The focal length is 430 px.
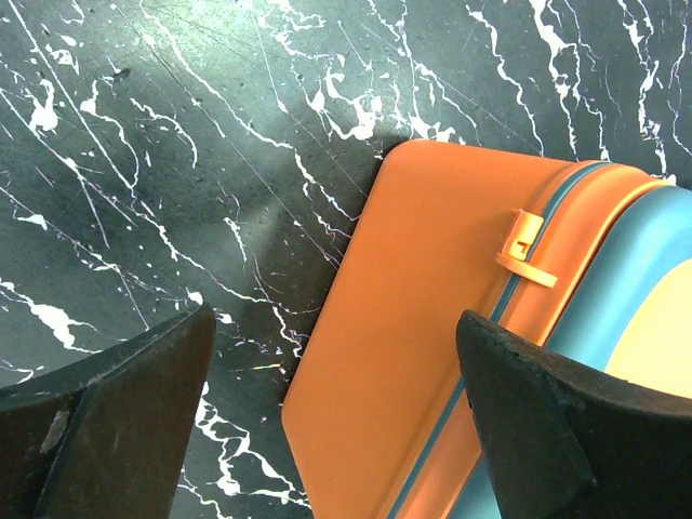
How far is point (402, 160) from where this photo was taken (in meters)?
0.22

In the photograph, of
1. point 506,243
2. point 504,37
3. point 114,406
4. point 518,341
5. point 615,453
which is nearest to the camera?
point 615,453

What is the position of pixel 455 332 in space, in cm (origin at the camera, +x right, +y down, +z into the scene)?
(4.2, 2.5, 15.1)

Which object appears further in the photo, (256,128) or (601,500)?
(256,128)

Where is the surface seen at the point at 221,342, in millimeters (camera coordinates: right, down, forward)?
(-69, 47, 251)

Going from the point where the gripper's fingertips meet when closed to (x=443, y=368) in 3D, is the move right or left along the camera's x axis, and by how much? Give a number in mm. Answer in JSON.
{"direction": "right", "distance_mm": 41}

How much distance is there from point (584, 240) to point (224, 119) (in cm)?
16.6

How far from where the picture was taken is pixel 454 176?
0.18 metres

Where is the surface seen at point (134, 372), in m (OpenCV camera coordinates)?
(-0.045, 0.024, 0.093)

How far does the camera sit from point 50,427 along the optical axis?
2.62 inches

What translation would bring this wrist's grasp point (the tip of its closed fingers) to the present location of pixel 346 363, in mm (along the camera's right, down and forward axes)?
(6, 32, 65)

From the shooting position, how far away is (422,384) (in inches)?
6.47

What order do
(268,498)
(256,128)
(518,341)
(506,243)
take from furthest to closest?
1. (268,498)
2. (256,128)
3. (506,243)
4. (518,341)

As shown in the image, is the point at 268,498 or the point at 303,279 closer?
the point at 303,279

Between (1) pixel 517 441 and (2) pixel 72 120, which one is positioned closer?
(1) pixel 517 441

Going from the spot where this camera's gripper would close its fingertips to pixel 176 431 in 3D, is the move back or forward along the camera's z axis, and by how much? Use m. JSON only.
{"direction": "back", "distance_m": 0.032}

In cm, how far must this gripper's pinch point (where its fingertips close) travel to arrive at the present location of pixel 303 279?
10.9

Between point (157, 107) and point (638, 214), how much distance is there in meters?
0.20

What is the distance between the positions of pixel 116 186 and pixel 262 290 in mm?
94

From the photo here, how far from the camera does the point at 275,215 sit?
235mm

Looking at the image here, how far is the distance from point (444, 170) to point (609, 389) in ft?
0.42

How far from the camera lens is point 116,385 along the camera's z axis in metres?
0.09

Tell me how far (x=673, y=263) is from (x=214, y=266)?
199 mm

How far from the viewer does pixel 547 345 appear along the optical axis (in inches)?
5.13

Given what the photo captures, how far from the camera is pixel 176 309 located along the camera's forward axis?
23.3cm

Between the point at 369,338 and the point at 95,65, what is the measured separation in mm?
172

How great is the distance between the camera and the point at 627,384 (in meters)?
0.08
